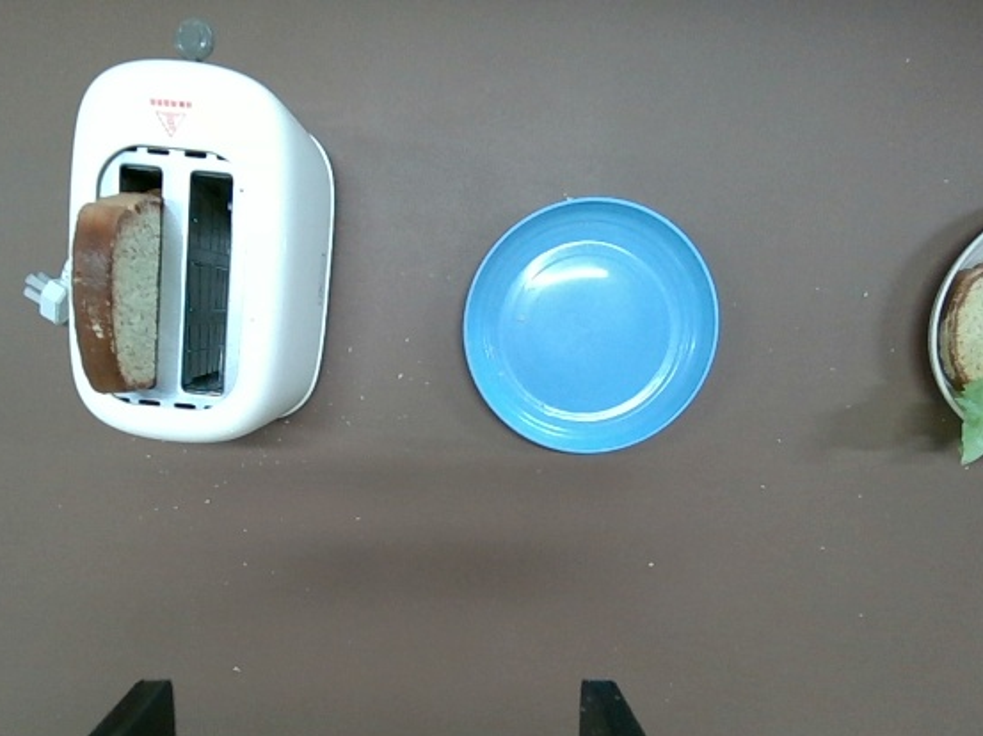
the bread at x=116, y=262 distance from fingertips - 27.2 centimetres
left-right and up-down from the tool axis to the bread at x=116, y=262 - left: 14.3 centimetres; up: 13.2 centimetres
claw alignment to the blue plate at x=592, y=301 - right: 14.5 centimetres; up: 13.5 centimetres
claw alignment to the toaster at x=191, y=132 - left: 12.2 centimetres; up: 21.4 centimetres
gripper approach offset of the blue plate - 40.1 centimetres
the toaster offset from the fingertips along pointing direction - 24.4 centimetres
